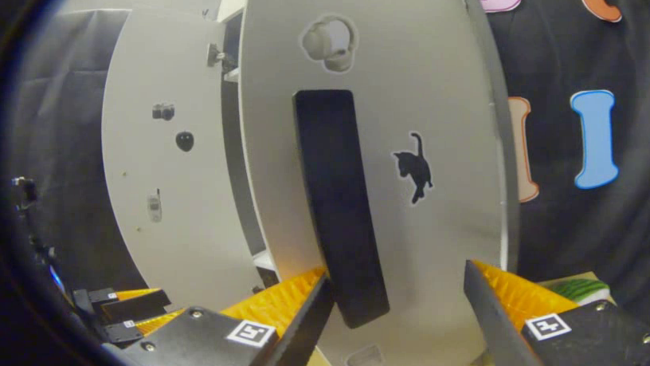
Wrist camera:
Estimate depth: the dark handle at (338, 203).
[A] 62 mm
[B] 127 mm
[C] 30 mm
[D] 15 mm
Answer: B
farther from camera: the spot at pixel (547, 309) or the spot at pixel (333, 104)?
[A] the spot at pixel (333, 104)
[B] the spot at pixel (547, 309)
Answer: A
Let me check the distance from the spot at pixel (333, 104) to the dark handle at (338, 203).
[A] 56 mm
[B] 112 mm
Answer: A
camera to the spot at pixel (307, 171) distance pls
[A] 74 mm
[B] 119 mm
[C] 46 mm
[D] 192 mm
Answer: B
